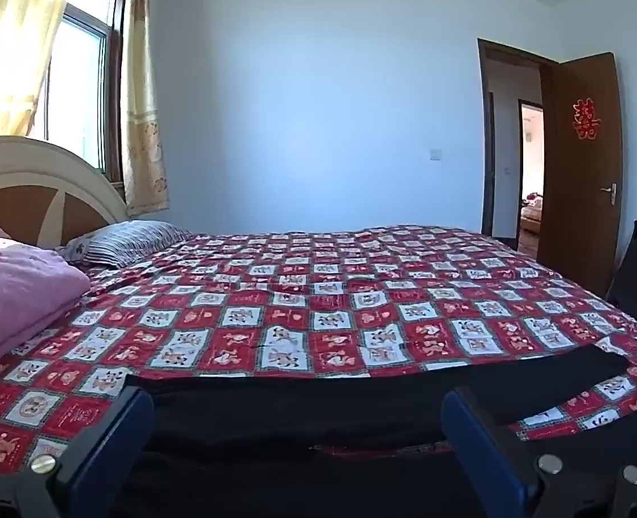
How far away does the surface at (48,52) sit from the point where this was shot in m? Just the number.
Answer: 0.938
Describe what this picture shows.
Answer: A bedroom with pale walls is seen from over a bed covered in a red and white checked sheet, with black pants laid out in front of two gripper jaws and an open door at the back right.
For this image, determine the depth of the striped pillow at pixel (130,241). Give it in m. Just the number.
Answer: 1.248
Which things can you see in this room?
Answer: There is a bed with a patterned sheet, pillows, black pants, a window with curtains, a light switch and an open door.
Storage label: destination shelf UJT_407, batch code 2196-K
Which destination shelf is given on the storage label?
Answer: The destination shelf is UJT_407.
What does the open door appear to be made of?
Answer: Brown wood
